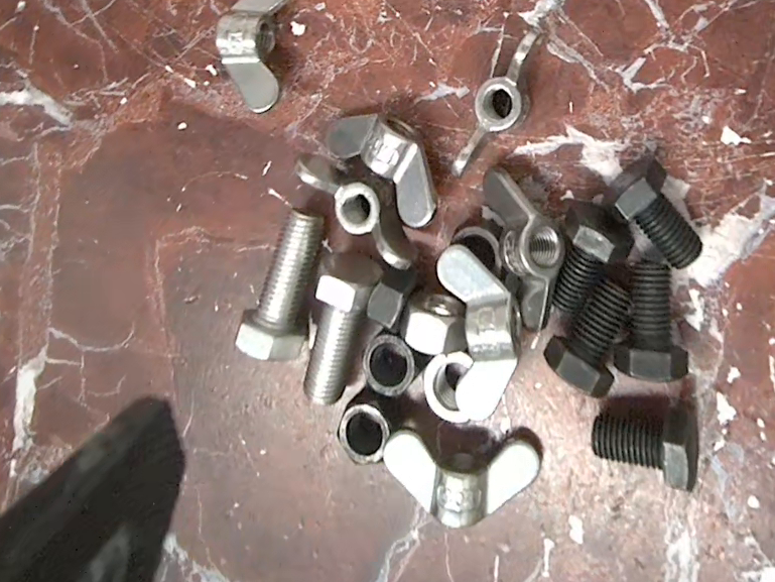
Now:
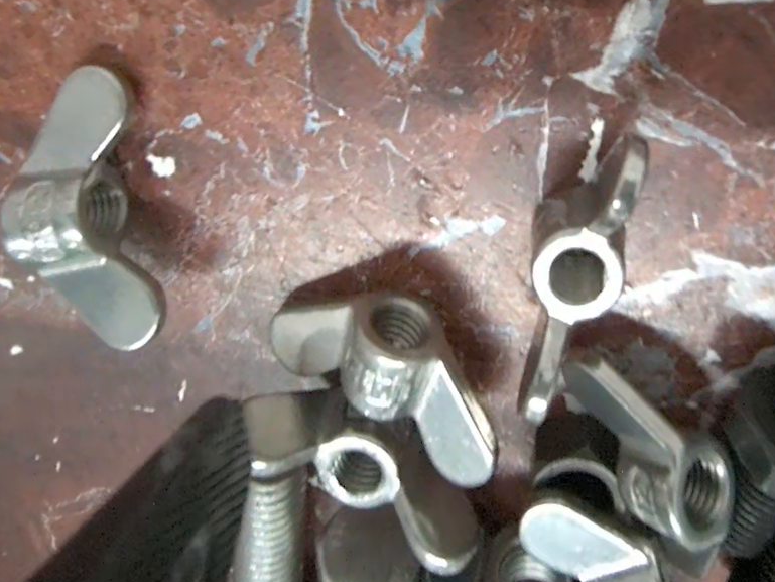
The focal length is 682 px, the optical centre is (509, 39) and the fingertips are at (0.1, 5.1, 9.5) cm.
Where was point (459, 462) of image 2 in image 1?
[413, 211]
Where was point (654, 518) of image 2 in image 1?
[513, 262]
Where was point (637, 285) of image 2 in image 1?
[533, 142]
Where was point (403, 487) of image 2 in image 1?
[379, 222]
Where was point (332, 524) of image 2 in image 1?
[336, 241]
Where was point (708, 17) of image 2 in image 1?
out of view
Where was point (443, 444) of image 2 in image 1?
[407, 199]
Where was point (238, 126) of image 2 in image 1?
[343, 13]
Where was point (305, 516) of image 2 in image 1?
[322, 231]
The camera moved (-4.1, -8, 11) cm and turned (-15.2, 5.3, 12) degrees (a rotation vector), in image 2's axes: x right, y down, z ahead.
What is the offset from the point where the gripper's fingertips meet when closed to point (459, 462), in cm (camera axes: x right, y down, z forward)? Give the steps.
Same point in image 1: (413, 211)
Lens distortion: small
Without the rotation = (413, 211) rotated by (15.2, -5.3, -12) degrees = (371, 51)
Disparity in y = 51 − 462 = -411 px
Pixels from centre = 51 − 39 = 12 px
Depth = (focal length × move down − pixels from centre × move ahead) ÷ disparity = (682 × (-8) − 12 × 11) ÷ (-411) = (-5456 − 132) ÷ (-411) = -5588 ÷ (-411) = 13.6 cm
Right of the camera ≈ -1.0 cm
Down from the camera ≈ 7.9 cm
Offset = (right, down, depth) − fingertips = (-1.0, 7.9, 13.6) − (0.1, 5.1, 9.5) = (-1.1, 2.8, 4.1) cm
Between the fingers? no
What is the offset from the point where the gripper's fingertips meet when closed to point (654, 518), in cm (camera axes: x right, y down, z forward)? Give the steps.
Same point in image 1: (513, 262)
Lens distortion: small
Without the rotation = (513, 262) rotated by (15.2, -5.3, -12) degrees = (477, 76)
Disparity in y = 76 − 518 = -442 px
Pixels from centre = 76 − 39 = 37 px
Depth = (focal length × move down − pixels from centre × move ahead) ÷ disparity = (682 × (-8) − 37 × 11) ÷ (-442) = (-5456 − 407) ÷ (-442) = -5863 ÷ (-442) = 13.3 cm
Right of the camera ≈ 2.8 cm
Down from the camera ≈ 8.7 cm
Offset = (right, down, depth) − fingertips = (2.8, 8.7, 13.3) − (0.1, 5.1, 9.5) = (2.7, 3.6, 3.8) cm
Between the fingers? no
